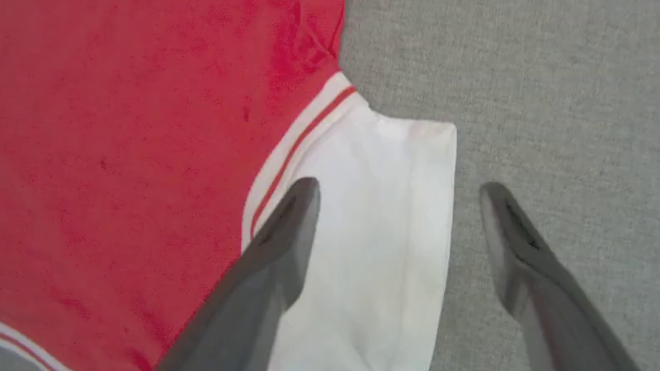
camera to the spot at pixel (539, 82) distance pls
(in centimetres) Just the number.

16.2

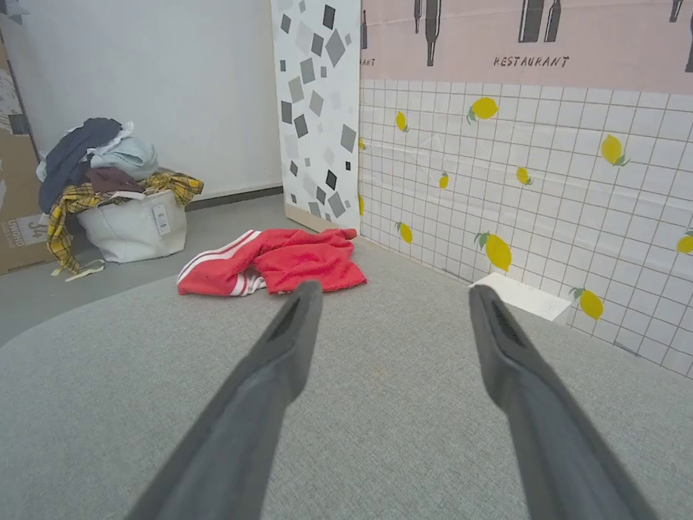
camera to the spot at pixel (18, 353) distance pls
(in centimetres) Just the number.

40.9

